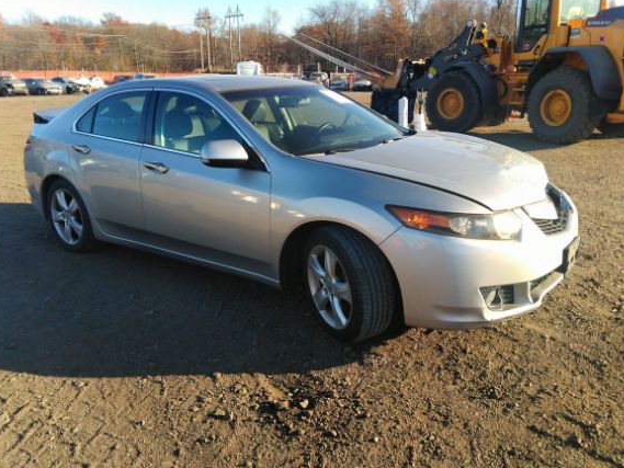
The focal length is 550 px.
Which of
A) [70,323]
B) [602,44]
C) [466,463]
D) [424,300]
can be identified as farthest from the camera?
[602,44]

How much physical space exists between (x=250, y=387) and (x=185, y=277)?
1734 mm

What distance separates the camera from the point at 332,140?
3.97 meters

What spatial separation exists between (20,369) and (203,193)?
156 centimetres

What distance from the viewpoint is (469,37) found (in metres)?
13.1

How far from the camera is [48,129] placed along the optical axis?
531 centimetres

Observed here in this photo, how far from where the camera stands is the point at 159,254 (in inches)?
181

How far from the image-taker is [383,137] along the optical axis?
4221 mm

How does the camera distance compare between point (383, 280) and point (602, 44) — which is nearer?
point (383, 280)

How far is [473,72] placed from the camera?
40.1 feet

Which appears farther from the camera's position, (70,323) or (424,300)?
(70,323)

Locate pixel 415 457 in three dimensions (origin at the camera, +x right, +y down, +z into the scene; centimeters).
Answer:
(46, 100, 249)

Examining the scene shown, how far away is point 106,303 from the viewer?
4.15 metres

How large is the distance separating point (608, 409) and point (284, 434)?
5.28 ft

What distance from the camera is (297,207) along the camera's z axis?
341cm

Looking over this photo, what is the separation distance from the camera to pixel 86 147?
15.8ft

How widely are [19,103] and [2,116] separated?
12.0 m

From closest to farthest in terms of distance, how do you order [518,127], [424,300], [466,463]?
[466,463]
[424,300]
[518,127]

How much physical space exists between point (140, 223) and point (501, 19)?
1102 cm

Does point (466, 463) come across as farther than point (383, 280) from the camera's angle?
No

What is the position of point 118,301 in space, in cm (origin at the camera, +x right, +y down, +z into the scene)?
(-144, 51, 417)

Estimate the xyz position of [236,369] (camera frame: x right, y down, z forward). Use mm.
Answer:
(-440, 791, 3250)

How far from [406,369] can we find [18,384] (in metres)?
2.21
